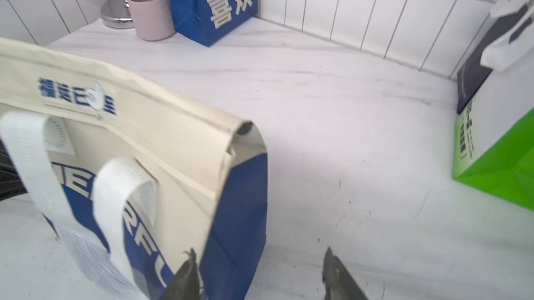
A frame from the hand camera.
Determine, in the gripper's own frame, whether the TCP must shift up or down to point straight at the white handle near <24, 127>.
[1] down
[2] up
2
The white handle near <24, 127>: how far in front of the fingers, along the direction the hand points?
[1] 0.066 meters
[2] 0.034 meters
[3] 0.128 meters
1
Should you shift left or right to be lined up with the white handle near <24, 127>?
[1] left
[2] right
1
